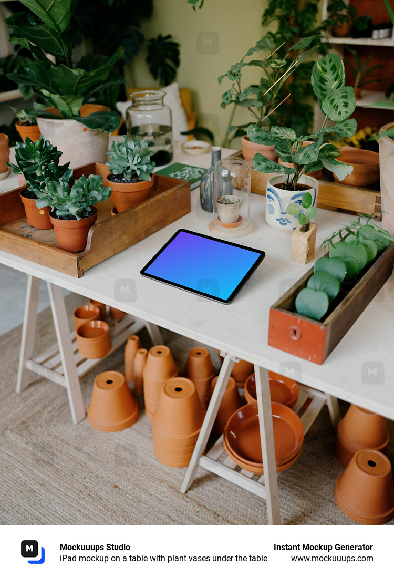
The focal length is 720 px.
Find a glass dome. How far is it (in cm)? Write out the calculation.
Pixel: (231, 197)
Endpoints: (231, 156), (231, 236)
Size in pixels = 236 - 156 = 80 px
Actual size ≈ 20.0 cm
Depth = focal length · actual size / size in pixels = 720 · 20.0 / 80 = 180.0 cm
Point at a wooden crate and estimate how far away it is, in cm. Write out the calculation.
Pixel: (332, 195)
Endpoints: (236, 155), (381, 206)
Size in pixels = √((381 - 236)² + (206 - 155)²) = 154 px
Actual size ≈ 38.4 cm
Depth = focal length · actual size / size in pixels = 720 · 38.4 / 154 = 179.5 cm
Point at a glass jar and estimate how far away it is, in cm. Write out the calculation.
Pixel: (151, 123)
Endpoints: (140, 91), (165, 164)
Size in pixels = √((165 - 140)² + (164 - 91)²) = 77 px
Actual size ≈ 23.6 cm
Depth = focal length · actual size / size in pixels = 720 · 23.6 / 77 = 220.7 cm
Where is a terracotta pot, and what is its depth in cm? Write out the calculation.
Pixel: (156, 375)
Endpoints: (148, 416), (164, 345)
Size in pixels = √((164 - 148)² + (416 - 345)²) = 73 px
Actual size ≈ 20.7 cm
Depth = focal length · actual size / size in pixels = 720 · 20.7 / 73 = 204.2 cm
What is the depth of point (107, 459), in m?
2.008
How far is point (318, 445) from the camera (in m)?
2.038
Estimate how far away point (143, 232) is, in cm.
175.2
